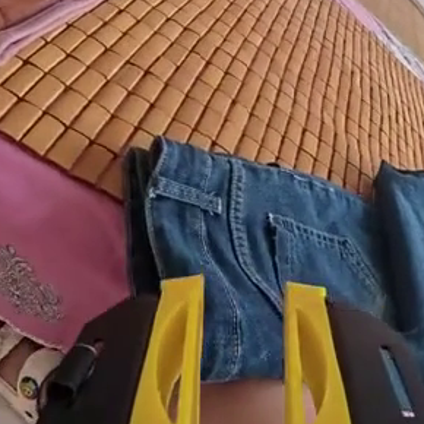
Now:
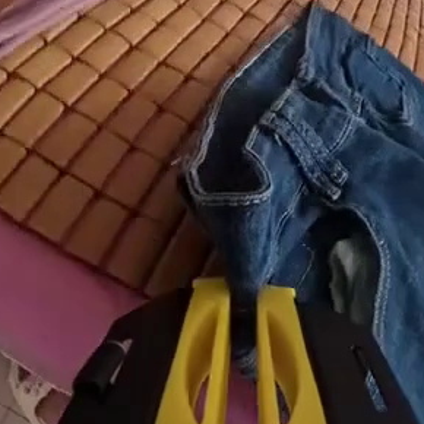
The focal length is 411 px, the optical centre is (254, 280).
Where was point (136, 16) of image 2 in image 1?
[107, 27]
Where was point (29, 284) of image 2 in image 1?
[43, 201]
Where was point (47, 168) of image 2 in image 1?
[57, 124]
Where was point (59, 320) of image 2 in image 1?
[62, 228]
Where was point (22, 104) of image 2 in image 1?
[35, 82]
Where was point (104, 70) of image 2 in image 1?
[89, 64]
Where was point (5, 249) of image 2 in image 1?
[26, 176]
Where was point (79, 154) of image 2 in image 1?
[78, 117]
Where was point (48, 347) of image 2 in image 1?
[52, 249]
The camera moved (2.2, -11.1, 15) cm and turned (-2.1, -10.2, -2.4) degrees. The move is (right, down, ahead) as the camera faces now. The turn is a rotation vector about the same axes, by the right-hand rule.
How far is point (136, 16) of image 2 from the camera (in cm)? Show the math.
In image 1: (107, 27)
Lens distortion: too large to triangulate
Depth by eye ~ 38.7 cm
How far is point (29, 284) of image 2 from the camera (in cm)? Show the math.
In image 1: (43, 201)
Lens distortion: too large to triangulate
Depth by eye ~ 28.7 cm
